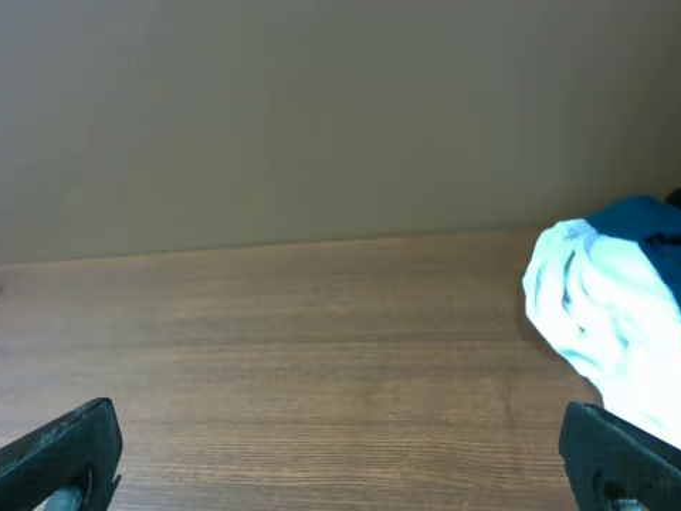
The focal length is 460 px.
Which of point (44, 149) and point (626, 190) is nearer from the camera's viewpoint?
point (626, 190)

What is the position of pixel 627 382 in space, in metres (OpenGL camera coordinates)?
(0.201, -0.089, -0.315)

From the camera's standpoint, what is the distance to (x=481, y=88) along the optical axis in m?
0.53

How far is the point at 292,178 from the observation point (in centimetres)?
60.4

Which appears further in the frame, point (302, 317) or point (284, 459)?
point (302, 317)

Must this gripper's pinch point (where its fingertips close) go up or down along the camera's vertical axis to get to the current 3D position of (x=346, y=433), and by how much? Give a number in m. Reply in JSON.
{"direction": "down", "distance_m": 0.093}

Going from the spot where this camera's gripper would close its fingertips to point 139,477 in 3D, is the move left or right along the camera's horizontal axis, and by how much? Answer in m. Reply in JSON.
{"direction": "left", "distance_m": 0.141}

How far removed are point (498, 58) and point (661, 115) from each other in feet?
0.68

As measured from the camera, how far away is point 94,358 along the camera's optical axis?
0.46 metres

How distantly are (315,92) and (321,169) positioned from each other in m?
0.10

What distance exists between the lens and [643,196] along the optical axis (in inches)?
21.21

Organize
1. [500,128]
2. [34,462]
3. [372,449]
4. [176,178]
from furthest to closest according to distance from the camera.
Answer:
[176,178], [500,128], [372,449], [34,462]

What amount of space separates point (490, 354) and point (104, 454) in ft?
1.14

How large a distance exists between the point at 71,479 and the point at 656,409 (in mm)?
334

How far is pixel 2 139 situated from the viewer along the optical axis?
2.038 ft

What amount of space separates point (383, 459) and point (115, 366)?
28.0 cm

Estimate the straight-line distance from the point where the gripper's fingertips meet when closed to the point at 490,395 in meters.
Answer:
0.28

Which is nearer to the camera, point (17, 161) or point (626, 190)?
point (626, 190)

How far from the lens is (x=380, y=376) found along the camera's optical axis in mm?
379

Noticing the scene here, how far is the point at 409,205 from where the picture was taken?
0.61 m

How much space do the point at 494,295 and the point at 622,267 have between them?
0.12 metres

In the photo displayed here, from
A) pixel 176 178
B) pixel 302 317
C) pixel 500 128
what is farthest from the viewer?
pixel 176 178

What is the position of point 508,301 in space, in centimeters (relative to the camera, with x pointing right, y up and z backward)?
(16.7, -4.6, -45.4)

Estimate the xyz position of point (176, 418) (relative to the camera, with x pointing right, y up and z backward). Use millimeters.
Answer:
(-130, -129, -368)

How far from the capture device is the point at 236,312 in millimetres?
502

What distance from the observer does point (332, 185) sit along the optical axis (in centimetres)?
60.5

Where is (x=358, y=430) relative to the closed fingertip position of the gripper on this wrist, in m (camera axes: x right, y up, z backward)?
(0.011, -0.092, -0.236)
